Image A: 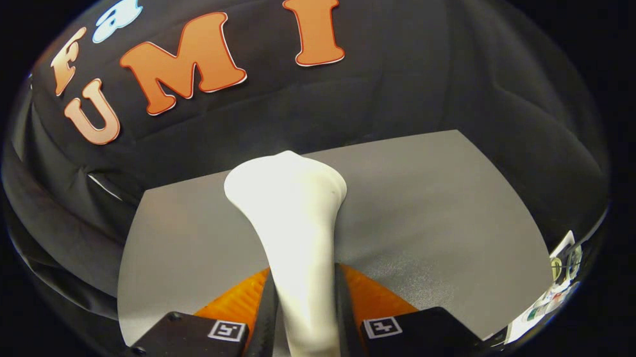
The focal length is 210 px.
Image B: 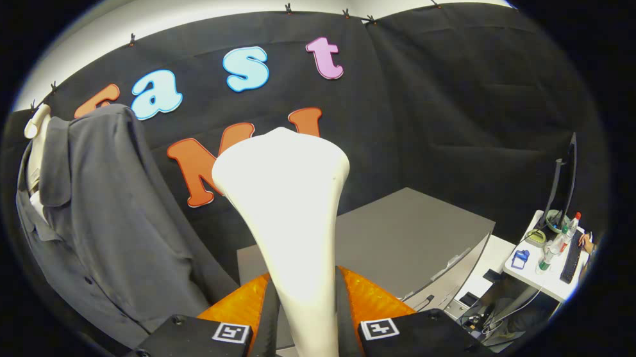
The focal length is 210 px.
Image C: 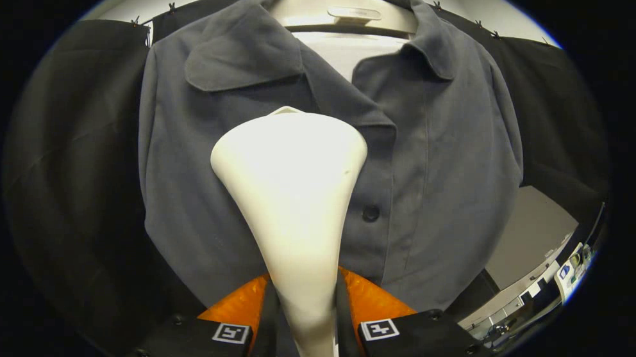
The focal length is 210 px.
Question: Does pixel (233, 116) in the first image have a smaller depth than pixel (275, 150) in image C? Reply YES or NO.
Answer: NO

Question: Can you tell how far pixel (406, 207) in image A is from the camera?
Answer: 178 mm

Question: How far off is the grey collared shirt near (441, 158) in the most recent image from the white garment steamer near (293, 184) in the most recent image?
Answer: 154 mm

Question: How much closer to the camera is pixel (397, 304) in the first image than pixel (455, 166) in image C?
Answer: 108 mm

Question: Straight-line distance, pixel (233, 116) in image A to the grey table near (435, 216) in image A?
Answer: 667 mm

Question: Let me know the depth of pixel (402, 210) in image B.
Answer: 498 mm

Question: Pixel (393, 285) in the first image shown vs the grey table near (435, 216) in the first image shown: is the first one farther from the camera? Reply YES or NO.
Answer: NO

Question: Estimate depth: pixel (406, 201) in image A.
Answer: 183 mm

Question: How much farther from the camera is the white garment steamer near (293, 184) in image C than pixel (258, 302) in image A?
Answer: 33 mm

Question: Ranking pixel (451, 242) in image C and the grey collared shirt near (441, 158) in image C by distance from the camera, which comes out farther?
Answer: Pixel (451, 242) in image C

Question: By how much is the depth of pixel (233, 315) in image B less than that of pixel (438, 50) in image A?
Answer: 539 mm

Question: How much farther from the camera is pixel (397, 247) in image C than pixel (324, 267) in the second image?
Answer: 94 mm

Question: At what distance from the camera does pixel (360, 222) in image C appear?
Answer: 195 mm

